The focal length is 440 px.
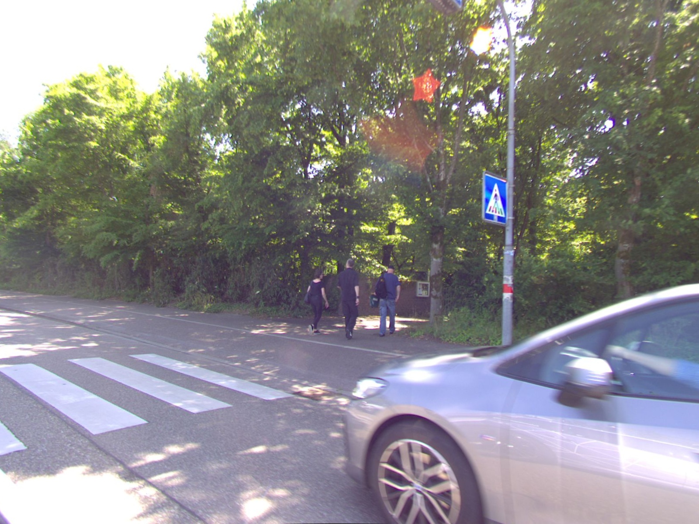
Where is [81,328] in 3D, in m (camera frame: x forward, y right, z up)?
(12.40, -7.74, -1.86)

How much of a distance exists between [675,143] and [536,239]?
21.4 metres

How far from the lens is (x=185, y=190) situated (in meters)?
18.7

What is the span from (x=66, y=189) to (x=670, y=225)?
2908cm

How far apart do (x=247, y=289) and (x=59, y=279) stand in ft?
56.0

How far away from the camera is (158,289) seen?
19.9m

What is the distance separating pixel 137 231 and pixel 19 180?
330 inches

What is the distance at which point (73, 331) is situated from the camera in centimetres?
1185

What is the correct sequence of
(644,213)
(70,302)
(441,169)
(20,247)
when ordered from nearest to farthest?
(644,213) → (441,169) → (70,302) → (20,247)

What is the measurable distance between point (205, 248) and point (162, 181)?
3331 mm

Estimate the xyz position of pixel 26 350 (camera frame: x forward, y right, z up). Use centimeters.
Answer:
(814, -613, -163)

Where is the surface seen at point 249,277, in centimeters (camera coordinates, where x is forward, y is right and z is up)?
(1765, -406, -60)

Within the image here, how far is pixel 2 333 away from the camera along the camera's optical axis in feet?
34.0

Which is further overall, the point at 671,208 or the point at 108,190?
the point at 108,190

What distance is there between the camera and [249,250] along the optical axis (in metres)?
15.6

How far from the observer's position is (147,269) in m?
21.7

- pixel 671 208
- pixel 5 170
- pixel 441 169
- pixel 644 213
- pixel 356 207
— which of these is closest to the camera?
pixel 671 208

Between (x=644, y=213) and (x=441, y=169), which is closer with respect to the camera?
(x=644, y=213)

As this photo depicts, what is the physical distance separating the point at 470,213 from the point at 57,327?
12.2 metres

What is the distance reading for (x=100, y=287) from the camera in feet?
83.9

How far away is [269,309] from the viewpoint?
1535 cm

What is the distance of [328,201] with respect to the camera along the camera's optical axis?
16.8 m

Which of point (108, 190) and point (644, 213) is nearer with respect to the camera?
point (644, 213)
